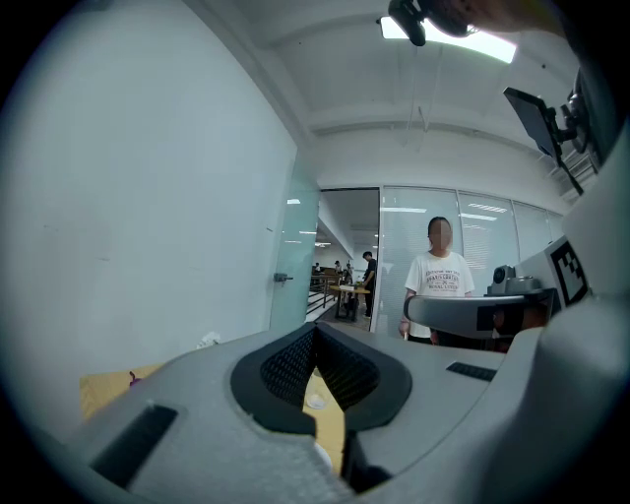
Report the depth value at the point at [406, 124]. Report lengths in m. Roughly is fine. 1.66 m
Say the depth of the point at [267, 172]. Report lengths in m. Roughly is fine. 1.14 m
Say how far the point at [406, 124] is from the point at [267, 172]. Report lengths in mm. 2259 mm
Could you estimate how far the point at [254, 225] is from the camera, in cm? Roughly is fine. 109 cm
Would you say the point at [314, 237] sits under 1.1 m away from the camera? no
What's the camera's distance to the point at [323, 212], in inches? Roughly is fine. 117 in
